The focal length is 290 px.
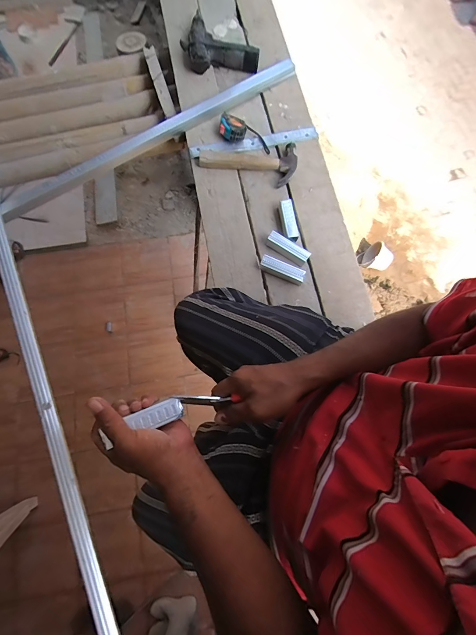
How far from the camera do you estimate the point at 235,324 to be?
1.806 ft

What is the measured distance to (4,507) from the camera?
5.970 ft

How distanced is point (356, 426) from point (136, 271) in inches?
88.55

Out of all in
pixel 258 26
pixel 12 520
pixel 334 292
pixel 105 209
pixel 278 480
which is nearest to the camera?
pixel 278 480

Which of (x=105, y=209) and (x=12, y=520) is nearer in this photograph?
(x=12, y=520)

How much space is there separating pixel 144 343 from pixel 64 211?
49.56 inches

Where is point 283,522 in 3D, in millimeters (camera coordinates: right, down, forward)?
(57, 254, 359)

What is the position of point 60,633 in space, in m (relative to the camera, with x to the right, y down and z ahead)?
(-0.991, 1.759, 1.617)

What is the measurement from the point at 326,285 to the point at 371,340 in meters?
0.309

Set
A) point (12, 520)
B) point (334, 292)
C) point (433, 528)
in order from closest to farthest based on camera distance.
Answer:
point (433, 528), point (334, 292), point (12, 520)

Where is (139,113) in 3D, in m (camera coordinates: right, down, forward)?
(-0.320, -0.660, 0.938)

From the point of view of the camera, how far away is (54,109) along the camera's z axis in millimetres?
927

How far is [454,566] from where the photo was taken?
0.575 feet

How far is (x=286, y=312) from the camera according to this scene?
566mm

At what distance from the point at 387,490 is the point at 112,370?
2108 mm

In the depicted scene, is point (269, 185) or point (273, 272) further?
point (269, 185)

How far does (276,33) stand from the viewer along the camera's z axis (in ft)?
2.882

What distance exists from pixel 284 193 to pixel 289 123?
0.740 ft

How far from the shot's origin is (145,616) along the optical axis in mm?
1696

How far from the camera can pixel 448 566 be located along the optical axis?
177 millimetres

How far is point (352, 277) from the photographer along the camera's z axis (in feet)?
2.223

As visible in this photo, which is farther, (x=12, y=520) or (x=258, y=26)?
(x=12, y=520)

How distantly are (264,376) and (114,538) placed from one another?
2.104 meters
